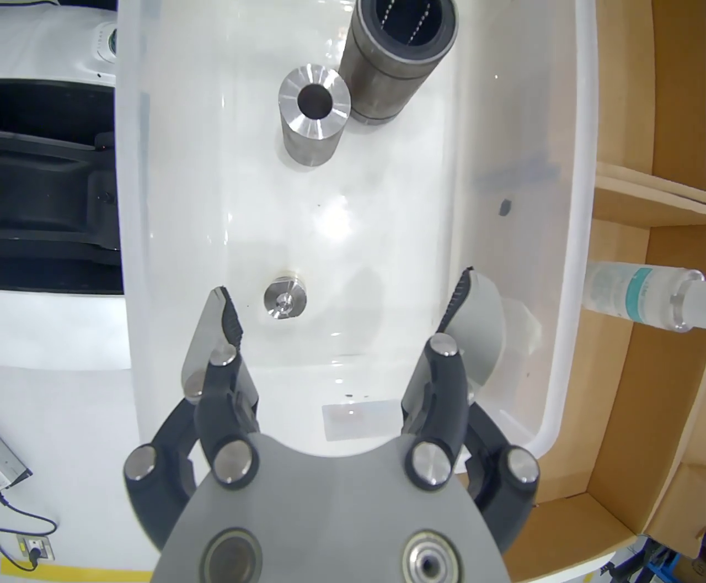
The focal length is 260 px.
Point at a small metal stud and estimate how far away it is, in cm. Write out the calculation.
Pixel: (284, 298)
Edge pixels: (263, 300), (306, 294)
Apparent span = √((306 − 263)² + (300 − 294)²) = 43 px
Physical span ≈ 2.6 cm
Depth = focal length × physical span / apparent span = 260 × 2.6 / 43 = 15.7 cm
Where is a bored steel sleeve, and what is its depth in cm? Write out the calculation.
Pixel: (314, 112)
Edge pixels: (280, 119), (350, 109)
Apparent span = √((350 − 280)² + (119 − 109)²) = 71 px
Physical span ≈ 3.7 cm
Depth = focal length × physical span / apparent span = 260 × 3.7 / 71 = 13.5 cm
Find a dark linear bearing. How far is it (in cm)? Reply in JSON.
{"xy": [397, 55], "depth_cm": 12.0}
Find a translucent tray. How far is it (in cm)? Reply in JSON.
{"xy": [573, 165], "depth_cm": 11.1}
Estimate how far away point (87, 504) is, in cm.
79.2
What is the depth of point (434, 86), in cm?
19.0
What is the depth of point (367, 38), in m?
0.117
